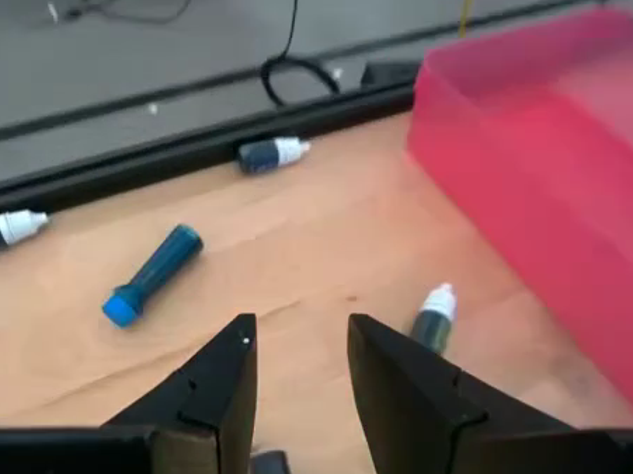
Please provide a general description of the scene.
Several small dark bottles with white tips and a blue-green cylindrical object with a bright blue end lie scattered in front of a black gripper. A pink, open-topped container stands on the right. A black rail runs along the far edge, with a grey area and some cables beyond it.

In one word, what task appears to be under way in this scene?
Tidying

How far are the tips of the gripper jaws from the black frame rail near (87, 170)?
Around 22.3 centimeters to the black frame rail near (87, 170).

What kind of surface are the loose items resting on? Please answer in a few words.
A light wood-toned tabletop

